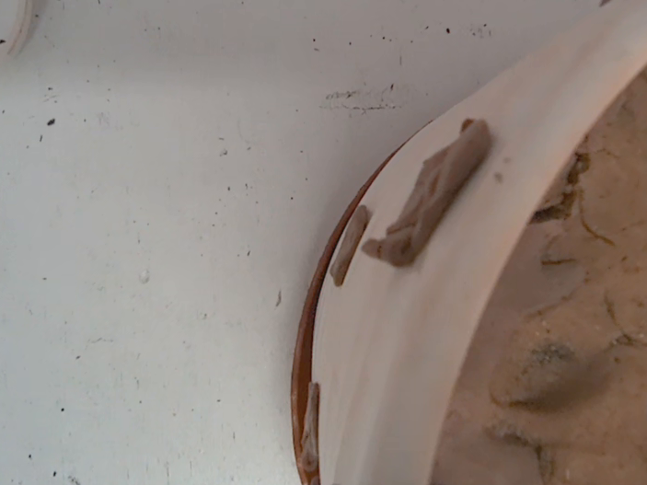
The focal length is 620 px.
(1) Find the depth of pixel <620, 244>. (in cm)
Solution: Roughly 13 cm from the viewpoint.
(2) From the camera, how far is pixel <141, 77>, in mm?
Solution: Looks like 214 mm.
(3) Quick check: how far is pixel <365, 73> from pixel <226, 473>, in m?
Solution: I'd say 0.14 m.
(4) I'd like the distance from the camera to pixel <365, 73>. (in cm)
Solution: The depth is 22 cm.
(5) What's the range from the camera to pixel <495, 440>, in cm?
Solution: That's 13 cm.
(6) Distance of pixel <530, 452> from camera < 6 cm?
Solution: No
